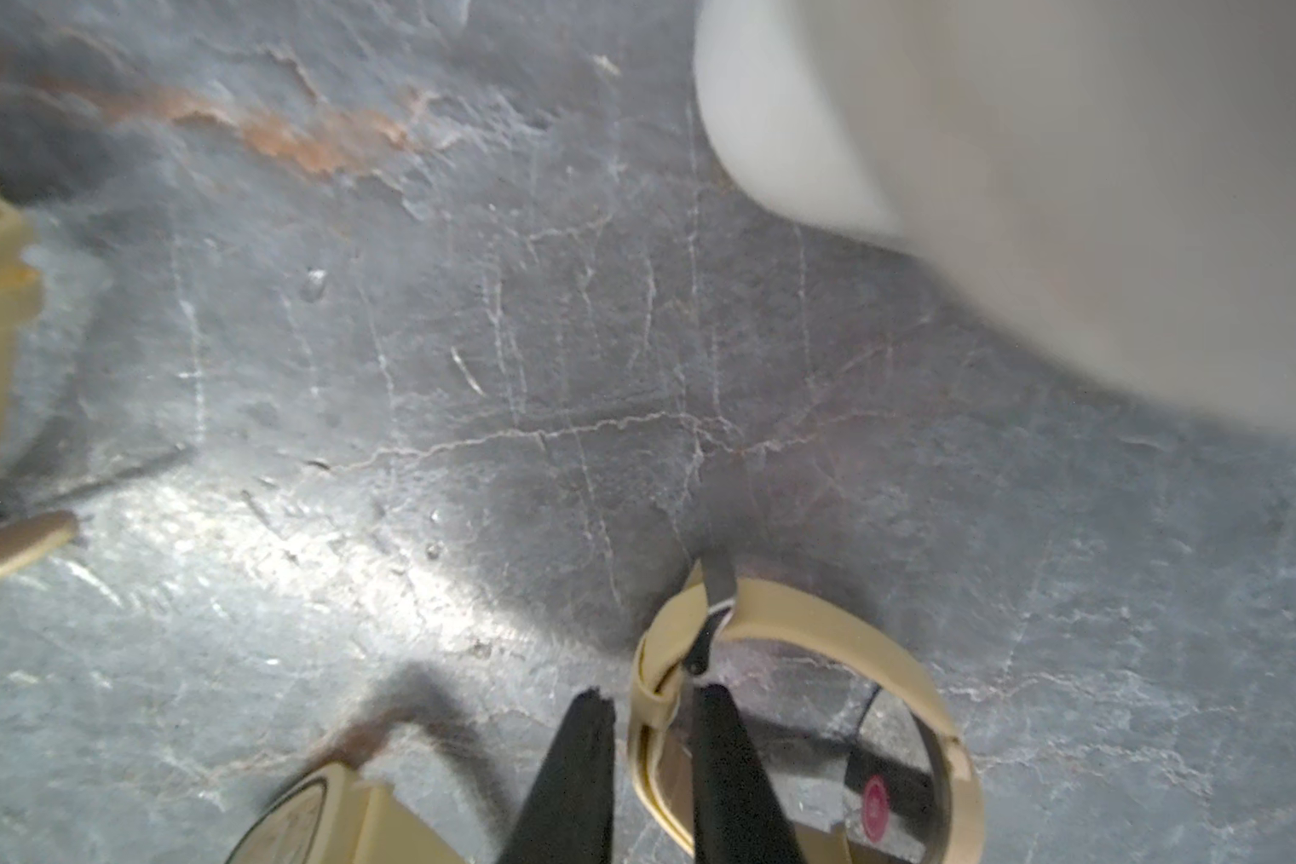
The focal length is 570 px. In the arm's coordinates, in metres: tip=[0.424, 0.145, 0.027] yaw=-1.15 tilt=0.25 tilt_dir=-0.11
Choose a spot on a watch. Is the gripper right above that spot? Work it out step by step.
Watch: pixel (337, 860)
Going straight down, the gripper lands at: (650, 732)
Error right in the picture ≈ -0.050 m
Error up in the picture ≈ -0.014 m
Picture right, in the arm's axes = (cos(yaw), sin(yaw)) = (cos(-1.15), sin(-1.15)) = (0.408, -0.913)
Picture up, in the arm's axes = (-sin(yaw), cos(yaw)) = (0.913, 0.408)
Move = error right × picture right + error up × picture up = -0.050 × (0.408, -0.913) + (-0.014) × (0.913, 0.408) = (-0.033, 0.040) m
Goal = tip + move = (0.424, 0.145) + (-0.033, 0.040) = (0.391, 0.185) m
Length of the move = √((-0.033)² + 0.040²) = 0.052 m
Lined up (within 0.02 m)? 0.052 ≥ 0.02, so no
